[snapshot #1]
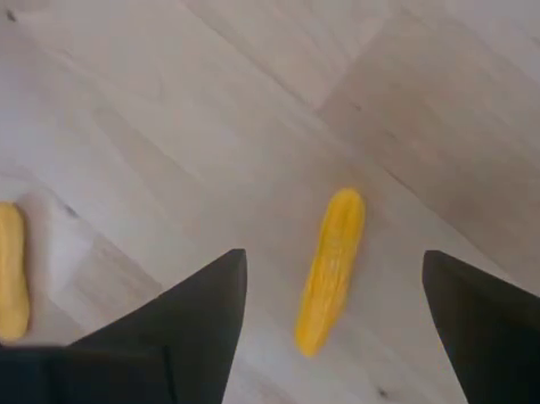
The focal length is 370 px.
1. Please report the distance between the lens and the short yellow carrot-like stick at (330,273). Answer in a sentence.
The short yellow carrot-like stick at (330,273) is at a depth of 0.116 m.
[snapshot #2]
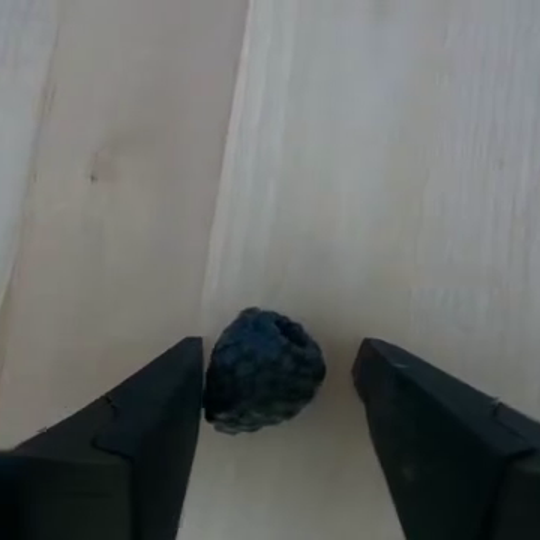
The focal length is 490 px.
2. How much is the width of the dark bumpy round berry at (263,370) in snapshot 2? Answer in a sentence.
Width-wise, the dark bumpy round berry at (263,370) in snapshot 2 comes in at 0.022 m.
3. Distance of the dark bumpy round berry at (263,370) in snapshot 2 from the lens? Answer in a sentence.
The scene depth at the dark bumpy round berry at (263,370) in snapshot 2 is 0.094 m.
